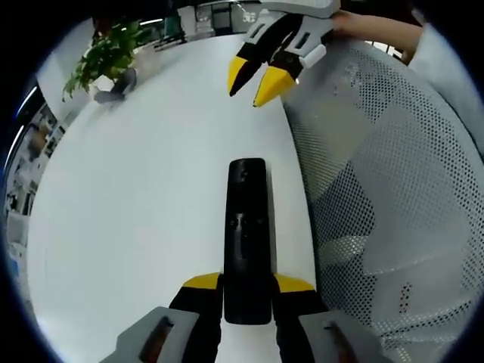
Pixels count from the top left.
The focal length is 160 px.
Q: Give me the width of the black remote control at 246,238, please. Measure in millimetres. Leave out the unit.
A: 36
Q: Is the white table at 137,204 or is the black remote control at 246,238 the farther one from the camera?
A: white table
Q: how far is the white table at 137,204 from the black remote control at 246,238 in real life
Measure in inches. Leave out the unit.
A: 6
